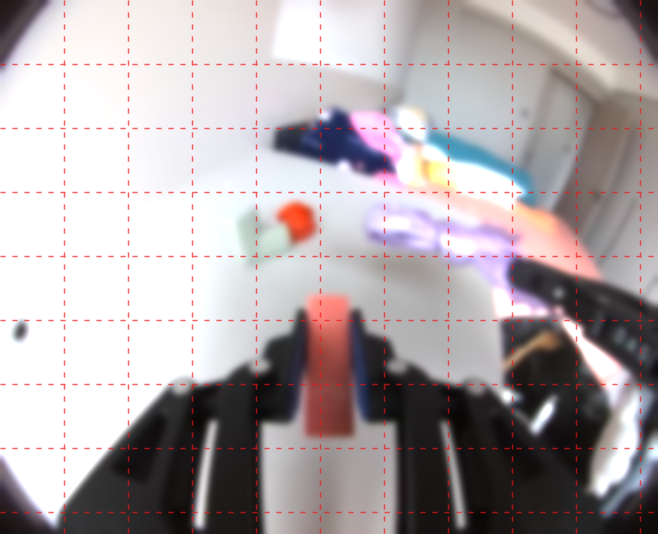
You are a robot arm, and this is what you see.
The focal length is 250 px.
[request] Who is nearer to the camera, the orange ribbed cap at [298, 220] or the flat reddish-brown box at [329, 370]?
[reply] flat reddish-brown box
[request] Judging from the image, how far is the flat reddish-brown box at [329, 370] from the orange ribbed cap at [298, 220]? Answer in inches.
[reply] 7.6
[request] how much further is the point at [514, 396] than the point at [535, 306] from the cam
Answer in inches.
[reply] 12.3
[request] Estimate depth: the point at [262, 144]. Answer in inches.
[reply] 20.5
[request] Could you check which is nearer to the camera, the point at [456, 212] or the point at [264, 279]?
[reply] point at [264, 279]
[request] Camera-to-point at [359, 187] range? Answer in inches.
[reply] 16.9
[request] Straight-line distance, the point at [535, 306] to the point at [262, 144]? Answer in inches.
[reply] 22.6
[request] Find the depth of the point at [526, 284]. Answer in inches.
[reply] 4.5
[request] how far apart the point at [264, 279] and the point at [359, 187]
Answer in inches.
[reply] 10.5
